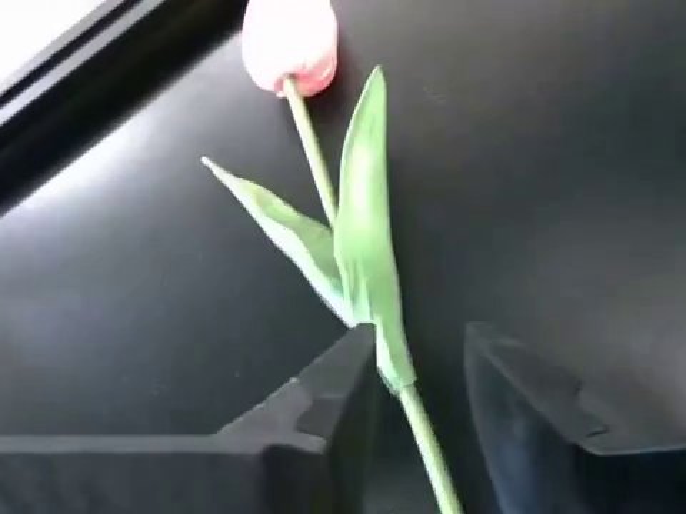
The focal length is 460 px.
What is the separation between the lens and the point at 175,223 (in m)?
0.192

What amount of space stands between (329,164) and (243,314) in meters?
0.065

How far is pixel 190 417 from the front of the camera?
172 mm

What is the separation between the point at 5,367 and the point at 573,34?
260mm

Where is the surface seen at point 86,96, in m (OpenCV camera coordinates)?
(-0.111, -0.070, 0.211)

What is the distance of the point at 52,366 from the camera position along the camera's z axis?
0.192m

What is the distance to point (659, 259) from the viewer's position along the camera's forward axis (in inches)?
5.63

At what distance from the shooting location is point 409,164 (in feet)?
0.562

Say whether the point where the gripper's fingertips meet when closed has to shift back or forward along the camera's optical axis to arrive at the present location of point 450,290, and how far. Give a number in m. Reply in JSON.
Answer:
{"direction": "forward", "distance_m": 0.050}

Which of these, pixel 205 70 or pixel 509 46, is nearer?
pixel 509 46

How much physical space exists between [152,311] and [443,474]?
0.405 ft

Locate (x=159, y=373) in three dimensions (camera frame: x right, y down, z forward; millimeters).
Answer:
(-69, 44, 179)

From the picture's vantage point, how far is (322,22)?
0.167 meters

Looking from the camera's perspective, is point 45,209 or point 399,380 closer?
point 399,380

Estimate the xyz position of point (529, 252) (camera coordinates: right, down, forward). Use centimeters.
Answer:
(6.4, -0.2, 15.4)

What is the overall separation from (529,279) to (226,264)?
0.111 metres

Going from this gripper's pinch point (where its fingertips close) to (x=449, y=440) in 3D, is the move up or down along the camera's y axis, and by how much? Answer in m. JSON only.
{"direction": "down", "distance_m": 0.038}

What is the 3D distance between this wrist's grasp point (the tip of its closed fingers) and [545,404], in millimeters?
45

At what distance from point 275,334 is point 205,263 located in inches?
1.61

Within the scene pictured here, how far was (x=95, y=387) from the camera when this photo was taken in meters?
0.184

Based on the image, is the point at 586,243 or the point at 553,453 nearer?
the point at 553,453

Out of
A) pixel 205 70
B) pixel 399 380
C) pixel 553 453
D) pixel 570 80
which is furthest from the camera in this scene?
pixel 205 70

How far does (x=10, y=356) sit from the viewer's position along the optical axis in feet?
0.647

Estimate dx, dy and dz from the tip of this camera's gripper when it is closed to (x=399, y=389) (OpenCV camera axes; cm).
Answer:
(-0.2, 2.1, 3.4)

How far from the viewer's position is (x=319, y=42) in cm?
16.5

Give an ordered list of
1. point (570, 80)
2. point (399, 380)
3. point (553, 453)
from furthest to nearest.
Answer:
point (570, 80) → point (399, 380) → point (553, 453)

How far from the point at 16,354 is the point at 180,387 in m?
0.076
